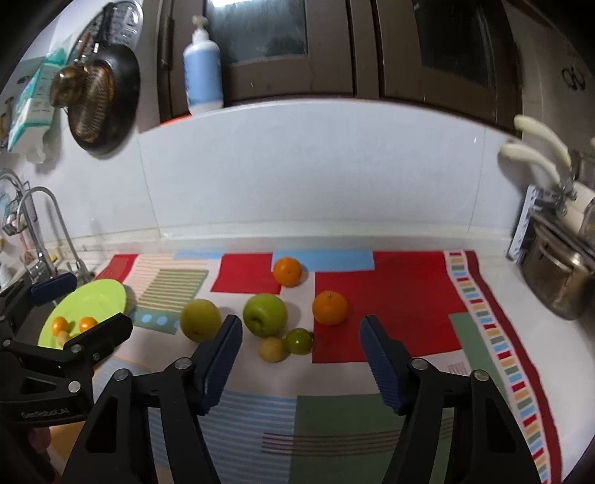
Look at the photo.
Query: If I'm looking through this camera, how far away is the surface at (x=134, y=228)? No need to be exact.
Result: 388 millimeters
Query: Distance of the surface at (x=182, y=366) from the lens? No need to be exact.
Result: 70 millimeters
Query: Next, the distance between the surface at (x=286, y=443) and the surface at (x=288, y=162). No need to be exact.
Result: 336 millimeters
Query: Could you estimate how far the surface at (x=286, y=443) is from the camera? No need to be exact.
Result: 144 millimeters
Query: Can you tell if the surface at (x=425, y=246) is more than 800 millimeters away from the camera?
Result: no
